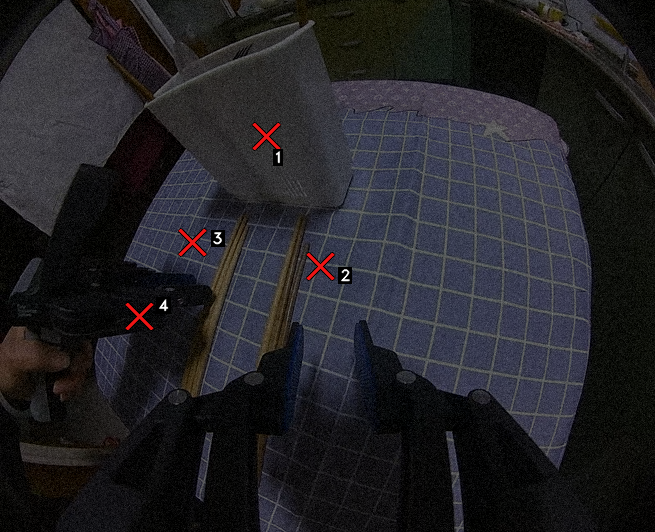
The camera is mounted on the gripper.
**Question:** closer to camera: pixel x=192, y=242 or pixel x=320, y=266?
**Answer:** pixel x=320, y=266

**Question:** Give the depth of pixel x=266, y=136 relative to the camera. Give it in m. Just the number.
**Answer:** 0.153

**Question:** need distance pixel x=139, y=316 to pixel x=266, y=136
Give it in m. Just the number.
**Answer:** 0.148

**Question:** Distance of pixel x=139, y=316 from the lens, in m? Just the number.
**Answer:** 0.128

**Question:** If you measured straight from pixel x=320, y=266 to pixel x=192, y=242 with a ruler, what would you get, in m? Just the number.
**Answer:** 0.170

